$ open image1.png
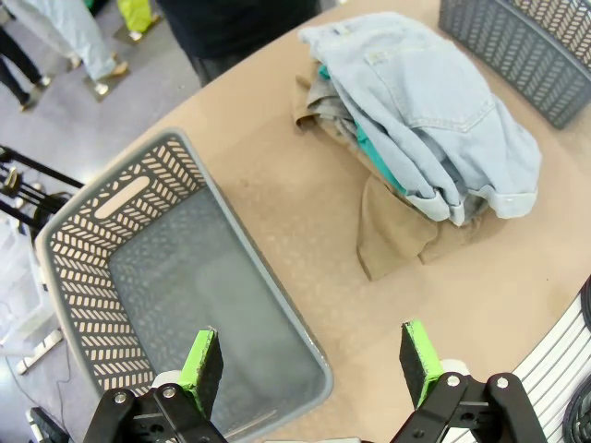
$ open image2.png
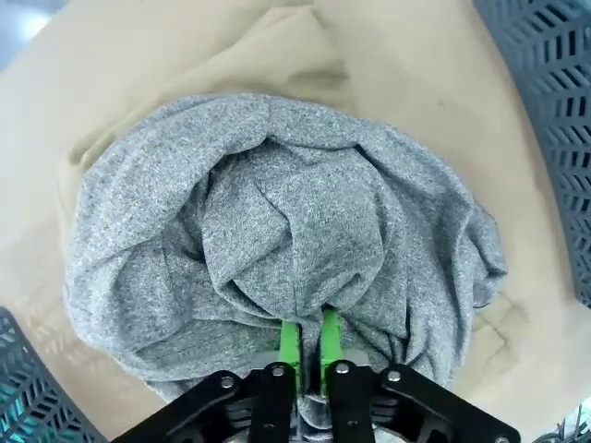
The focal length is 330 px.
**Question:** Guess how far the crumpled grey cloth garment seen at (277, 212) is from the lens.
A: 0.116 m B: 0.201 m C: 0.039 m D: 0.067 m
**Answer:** A: 0.116 m

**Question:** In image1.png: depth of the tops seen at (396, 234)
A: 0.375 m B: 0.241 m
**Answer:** A: 0.375 m

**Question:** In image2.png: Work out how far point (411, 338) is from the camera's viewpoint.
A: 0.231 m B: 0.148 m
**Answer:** B: 0.148 m

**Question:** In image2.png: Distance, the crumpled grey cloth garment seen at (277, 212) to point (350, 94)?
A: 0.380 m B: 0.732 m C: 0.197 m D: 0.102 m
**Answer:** D: 0.102 m

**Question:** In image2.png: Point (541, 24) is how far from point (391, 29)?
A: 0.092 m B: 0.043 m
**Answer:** A: 0.092 m

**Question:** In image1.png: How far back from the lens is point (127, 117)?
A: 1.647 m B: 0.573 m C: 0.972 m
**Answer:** A: 1.647 m

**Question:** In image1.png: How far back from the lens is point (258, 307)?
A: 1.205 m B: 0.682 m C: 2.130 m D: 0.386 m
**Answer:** D: 0.386 m

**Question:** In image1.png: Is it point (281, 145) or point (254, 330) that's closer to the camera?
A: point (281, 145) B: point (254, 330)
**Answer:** B: point (254, 330)

